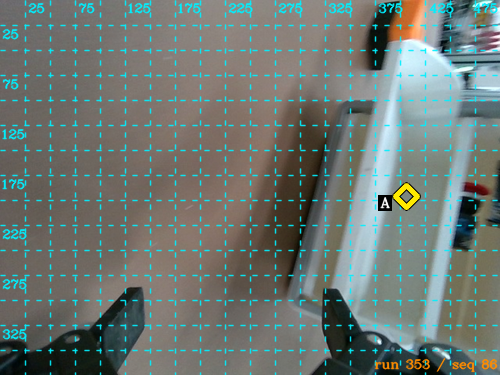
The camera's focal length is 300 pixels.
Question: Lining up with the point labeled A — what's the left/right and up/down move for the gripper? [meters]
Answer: right 0.198 metres; up 0.037 metres

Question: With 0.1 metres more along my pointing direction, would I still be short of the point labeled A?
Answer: yes

